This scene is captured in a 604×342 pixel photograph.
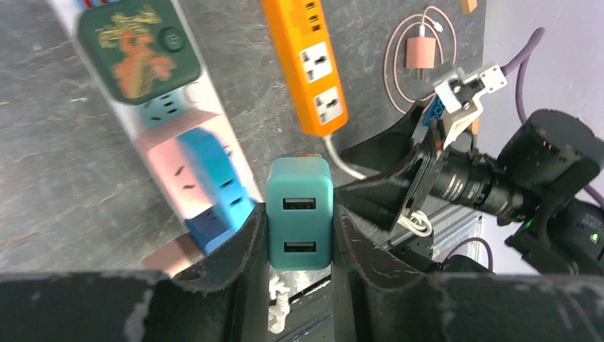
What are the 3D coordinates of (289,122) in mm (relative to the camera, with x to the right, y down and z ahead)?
(-15, -55, 374)

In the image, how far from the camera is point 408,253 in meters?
0.545

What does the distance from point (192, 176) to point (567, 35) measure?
0.640m

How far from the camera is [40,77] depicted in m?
0.236

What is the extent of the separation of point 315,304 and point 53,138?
0.371m

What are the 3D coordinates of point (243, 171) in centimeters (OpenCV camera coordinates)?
(-5.7, 0.0, 31.7)

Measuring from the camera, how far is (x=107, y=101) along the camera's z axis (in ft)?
0.864

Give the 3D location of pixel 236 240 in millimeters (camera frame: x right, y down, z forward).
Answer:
(-21, 22, 102)

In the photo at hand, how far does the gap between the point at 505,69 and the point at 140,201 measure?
0.343 metres

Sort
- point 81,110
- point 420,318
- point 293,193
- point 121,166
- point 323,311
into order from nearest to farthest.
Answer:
1. point 420,318
2. point 293,193
3. point 81,110
4. point 121,166
5. point 323,311

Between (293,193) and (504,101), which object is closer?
(293,193)

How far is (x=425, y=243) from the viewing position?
0.596 metres

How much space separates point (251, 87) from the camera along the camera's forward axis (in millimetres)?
336

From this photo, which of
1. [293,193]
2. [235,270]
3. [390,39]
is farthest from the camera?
[390,39]

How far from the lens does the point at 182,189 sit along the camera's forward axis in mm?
226

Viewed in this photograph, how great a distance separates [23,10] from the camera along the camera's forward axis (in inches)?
8.83

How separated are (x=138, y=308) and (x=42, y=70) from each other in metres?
0.281

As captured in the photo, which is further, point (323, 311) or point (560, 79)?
point (560, 79)

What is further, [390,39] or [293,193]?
[390,39]

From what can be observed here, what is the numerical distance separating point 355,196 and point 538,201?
0.178 meters

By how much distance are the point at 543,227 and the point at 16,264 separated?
44.8 cm

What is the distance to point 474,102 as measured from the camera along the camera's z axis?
0.283 meters

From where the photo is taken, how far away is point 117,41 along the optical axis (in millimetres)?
185
